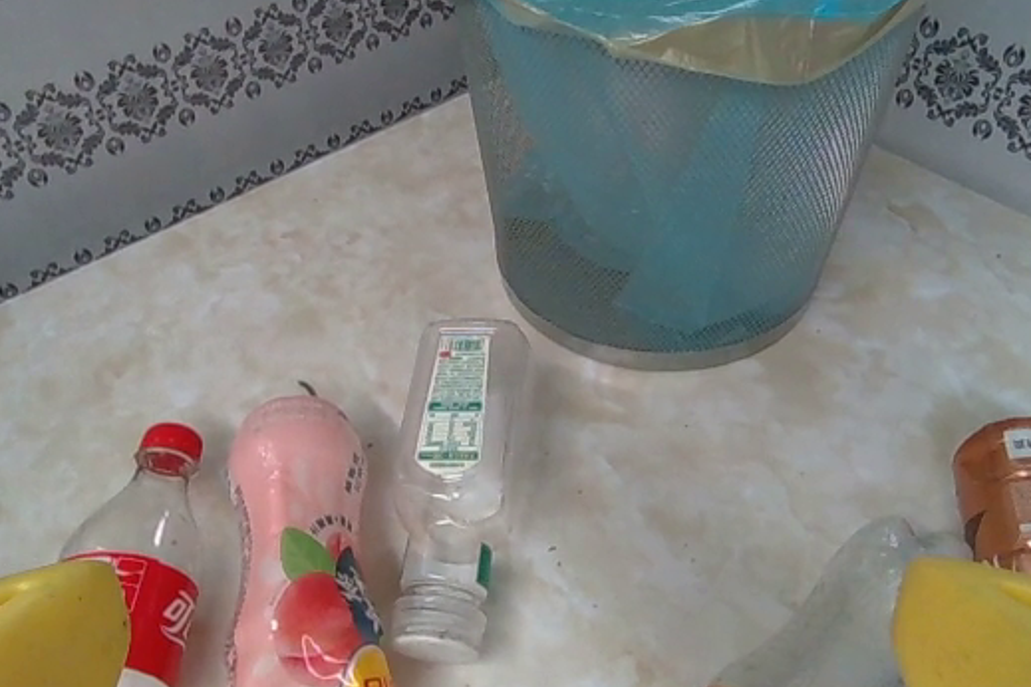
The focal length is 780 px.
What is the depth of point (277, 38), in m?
0.647
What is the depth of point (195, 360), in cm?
49.5
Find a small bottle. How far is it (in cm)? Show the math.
Pixel: (461, 415)
Edges: (425, 660), (476, 320)
Apparent span = sqrt((476 - 425)^2 + (660 - 320)^2) = 344 px
Physical span ≈ 16.2 cm
Distance from the camera = focal length * physical span / apparent span = 780 * 16.2 / 344 = 36.7 cm
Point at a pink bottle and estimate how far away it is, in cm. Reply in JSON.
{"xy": [308, 672], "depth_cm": 28.9}
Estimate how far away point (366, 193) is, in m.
0.612
